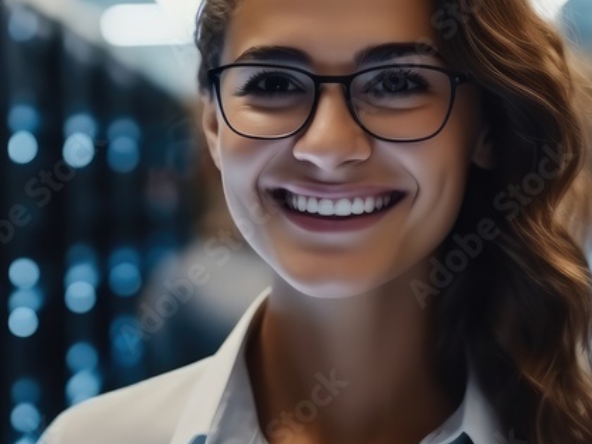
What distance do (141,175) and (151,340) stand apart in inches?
53.6

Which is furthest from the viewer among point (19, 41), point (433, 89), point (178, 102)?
point (178, 102)

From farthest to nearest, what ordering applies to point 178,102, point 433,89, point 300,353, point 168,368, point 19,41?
point 178,102 → point 168,368 → point 19,41 → point 300,353 → point 433,89

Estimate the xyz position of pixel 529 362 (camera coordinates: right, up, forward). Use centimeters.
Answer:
(34, -21, 118)

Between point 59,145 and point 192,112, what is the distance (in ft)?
10.5

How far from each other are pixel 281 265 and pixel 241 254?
326 cm

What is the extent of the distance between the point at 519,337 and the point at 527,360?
0.04 metres

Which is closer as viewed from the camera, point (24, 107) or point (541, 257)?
point (541, 257)

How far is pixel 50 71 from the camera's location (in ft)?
15.5

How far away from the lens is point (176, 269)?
238 inches

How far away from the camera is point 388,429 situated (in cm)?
123

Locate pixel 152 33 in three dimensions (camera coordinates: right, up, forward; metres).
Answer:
(-1.07, 1.42, 6.07)

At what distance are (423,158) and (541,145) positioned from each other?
0.73ft

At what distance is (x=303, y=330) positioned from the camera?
1230 millimetres

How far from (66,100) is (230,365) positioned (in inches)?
153

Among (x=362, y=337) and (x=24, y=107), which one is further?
(x=24, y=107)

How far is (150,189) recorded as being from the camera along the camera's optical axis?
6.56m

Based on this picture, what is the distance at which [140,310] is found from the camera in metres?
6.08

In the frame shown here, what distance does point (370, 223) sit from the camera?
102 centimetres

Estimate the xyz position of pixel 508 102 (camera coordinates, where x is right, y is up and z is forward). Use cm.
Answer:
(30, 17, 110)

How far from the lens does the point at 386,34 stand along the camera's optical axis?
1.02 metres

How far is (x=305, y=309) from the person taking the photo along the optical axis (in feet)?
3.97

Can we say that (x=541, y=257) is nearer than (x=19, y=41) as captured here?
Yes
